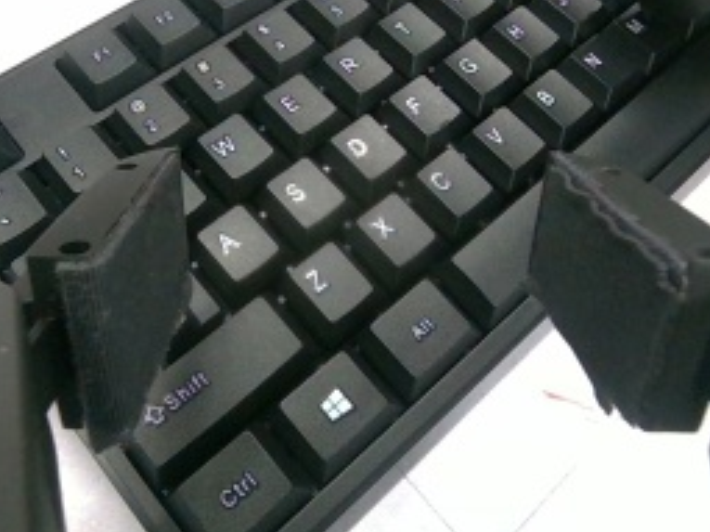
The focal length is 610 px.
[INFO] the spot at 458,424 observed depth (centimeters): 13.7
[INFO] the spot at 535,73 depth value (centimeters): 15.8
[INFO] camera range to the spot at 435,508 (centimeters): 12.9
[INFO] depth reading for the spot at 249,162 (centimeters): 13.4
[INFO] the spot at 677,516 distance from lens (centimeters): 13.4
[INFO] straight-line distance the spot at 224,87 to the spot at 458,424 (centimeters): 9.5
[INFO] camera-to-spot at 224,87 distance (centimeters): 14.1
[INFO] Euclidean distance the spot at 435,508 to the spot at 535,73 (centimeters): 10.9
